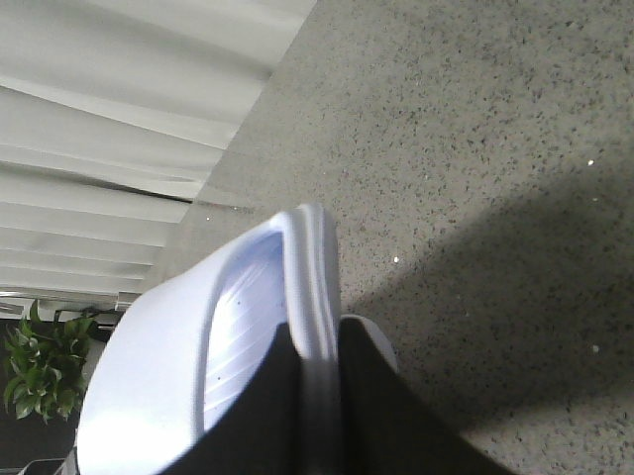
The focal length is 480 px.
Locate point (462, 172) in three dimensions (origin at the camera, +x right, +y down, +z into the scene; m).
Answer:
(0.089, -0.034, 0.305)

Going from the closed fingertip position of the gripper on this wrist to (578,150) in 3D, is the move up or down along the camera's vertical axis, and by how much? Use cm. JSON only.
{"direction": "up", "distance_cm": 6.9}

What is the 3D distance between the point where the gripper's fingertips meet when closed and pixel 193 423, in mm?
44

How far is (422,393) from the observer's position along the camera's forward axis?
0.998ft

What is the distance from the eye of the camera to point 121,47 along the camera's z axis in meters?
0.652

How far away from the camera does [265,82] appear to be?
0.725m

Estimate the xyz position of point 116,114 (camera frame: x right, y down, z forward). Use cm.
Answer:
(-30.9, -17.1, 73.9)

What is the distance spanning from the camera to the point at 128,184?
96.8cm

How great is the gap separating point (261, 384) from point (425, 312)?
244 millimetres

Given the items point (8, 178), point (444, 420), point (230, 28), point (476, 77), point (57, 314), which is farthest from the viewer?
point (57, 314)

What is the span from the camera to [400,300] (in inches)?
13.39

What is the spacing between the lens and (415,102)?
0.363 m

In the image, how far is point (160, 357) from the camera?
152mm

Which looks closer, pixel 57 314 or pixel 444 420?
pixel 444 420

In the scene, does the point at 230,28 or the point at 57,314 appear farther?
the point at 57,314

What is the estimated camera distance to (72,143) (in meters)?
0.793

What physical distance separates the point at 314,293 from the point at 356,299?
29.1 centimetres

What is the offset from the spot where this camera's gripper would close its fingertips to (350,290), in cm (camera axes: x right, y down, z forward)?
(2.4, 2.1, 28.8)

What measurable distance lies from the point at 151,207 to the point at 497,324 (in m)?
0.933

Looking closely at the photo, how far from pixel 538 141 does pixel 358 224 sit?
17.8 centimetres

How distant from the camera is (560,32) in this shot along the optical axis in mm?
256

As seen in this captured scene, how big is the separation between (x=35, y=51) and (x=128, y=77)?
11.3 centimetres

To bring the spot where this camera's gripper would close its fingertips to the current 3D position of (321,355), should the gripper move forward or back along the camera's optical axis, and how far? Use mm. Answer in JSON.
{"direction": "back", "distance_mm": 21}

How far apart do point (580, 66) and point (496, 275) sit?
113mm

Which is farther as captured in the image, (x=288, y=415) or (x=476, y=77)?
(x=476, y=77)

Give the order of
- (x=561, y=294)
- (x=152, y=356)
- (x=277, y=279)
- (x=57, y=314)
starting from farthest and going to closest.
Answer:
1. (x=57, y=314)
2. (x=561, y=294)
3. (x=277, y=279)
4. (x=152, y=356)

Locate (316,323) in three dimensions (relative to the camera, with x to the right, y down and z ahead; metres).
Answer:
(-0.001, 0.020, 0.103)
